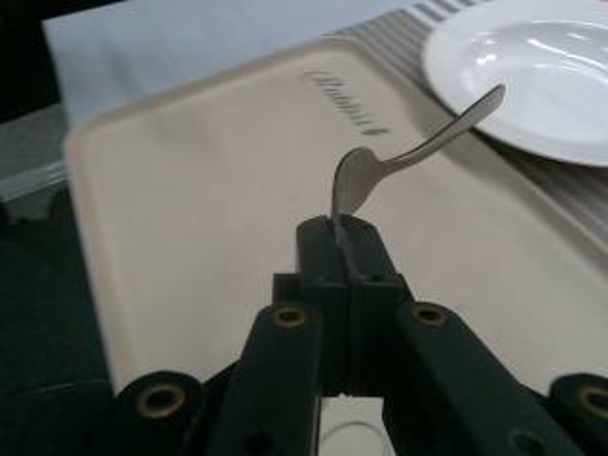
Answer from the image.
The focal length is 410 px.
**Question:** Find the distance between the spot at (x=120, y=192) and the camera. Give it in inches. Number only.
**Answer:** 11.5

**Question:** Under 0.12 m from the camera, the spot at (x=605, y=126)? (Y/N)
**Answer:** N

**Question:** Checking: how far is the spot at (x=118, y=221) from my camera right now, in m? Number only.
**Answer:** 0.277

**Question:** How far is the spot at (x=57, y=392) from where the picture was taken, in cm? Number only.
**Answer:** 21.2

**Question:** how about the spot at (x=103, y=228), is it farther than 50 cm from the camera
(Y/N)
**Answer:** N

